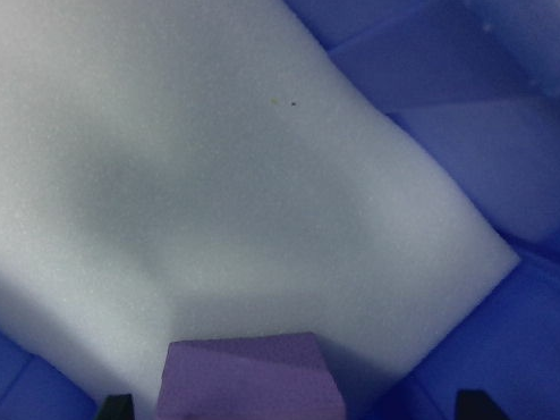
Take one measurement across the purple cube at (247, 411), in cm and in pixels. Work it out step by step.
Physical size ~ 5.8 cm
Endpoints: (157, 411), (345, 411)
Apparent size = 345 - 157 = 188 px
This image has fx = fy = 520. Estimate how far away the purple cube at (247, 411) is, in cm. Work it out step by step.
Distance from the camera = focal length * physical size / apparent size = 520 * 5.8 / 188 = 16.0 cm
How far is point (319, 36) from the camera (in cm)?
19.6
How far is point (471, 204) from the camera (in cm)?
21.5
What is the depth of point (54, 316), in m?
0.21
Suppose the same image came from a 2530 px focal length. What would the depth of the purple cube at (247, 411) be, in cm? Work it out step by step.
Distance from the camera = focal length * physical size / apparent size = 2530 * 5.8 / 188 = 78.1 cm
